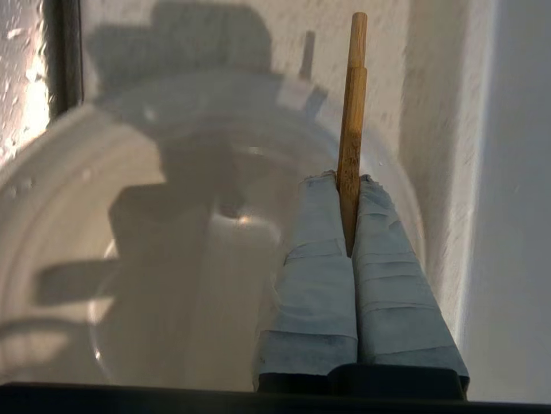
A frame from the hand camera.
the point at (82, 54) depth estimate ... 17.1 centimeters
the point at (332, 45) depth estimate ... 19.5 centimeters
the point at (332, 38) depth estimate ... 19.4 centimeters
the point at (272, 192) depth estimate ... 19.5 centimeters
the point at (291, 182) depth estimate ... 19.3 centimeters
